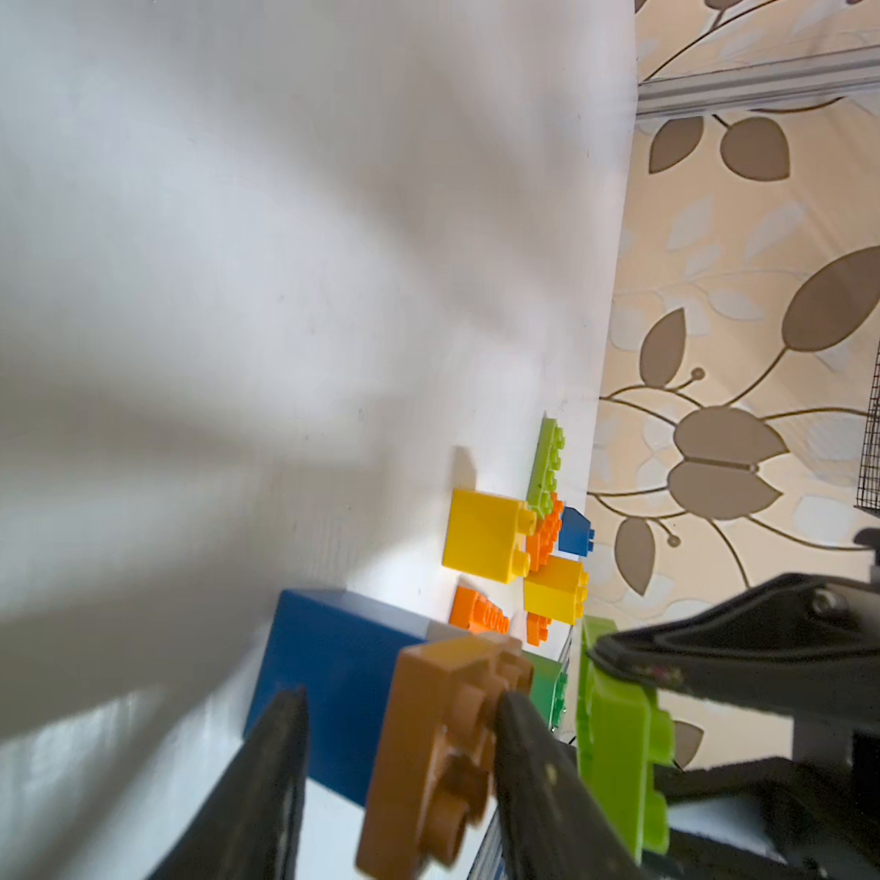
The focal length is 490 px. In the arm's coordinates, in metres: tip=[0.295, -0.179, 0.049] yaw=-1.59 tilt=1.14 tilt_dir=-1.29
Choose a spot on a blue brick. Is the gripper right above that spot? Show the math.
Blue brick: at (333, 686)
Spot straight below the gripper: (361, 701)
Error right in the image ≈ 0.000 m
Error up in the image ≈ 0.001 m
Image right, in the arm's axes = (cos(yaw), sin(yaw)) = (cos(-1.59), sin(-1.59)) = (-0.019, -1.000)
Image up, in the arm's axes = (-sin(yaw), cos(yaw)) = (1.000, -0.019)
Move = error right · image right + error up · image up = 0.000 · (-0.019, -1.000) + 0.001 · (1.000, -0.019) = (0.001, 0.000) m
Goal = tip + move = (0.295, -0.179) + (0.001, 0.000) = (0.296, -0.179) m
Length of the move = √(0.001² + 0.000²) = 0.001 m
Lined up (within 0.02 m)? 0.001 < 0.02, so yes
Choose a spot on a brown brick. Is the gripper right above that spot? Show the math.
Brown brick: at (433, 753)
Spot straight below the gripper: (361, 701)
Error right in the image ≈ -0.015 m, ignoring height (the point only appears right of the landing spot because of the viewpoint)
Error up in the image ≈ 0.010 m, ignoring height (the point only appears below the landing spot because of the viewpoint)
Image right, in the arm's axes = (cos(yaw), sin(yaw)) = (cos(-1.59), sin(-1.59)) = (-0.019, -1.000)
Image up, in the arm's axes = (-sin(yaw), cos(yaw)) = (1.000, -0.019)
Move = error right · image right + error up · image up = -0.015 · (-0.019, -1.000) + 0.010 · (1.000, -0.019) = (0.010, 0.015) m
Goal = tip + move = (0.295, -0.179) + (0.010, 0.015) = (0.305, -0.164) m
Length of the move = √(0.010² + 0.015²) = 0.018 m
Lined up (within 0.02 m)? 0.018 < 0.02, so yes
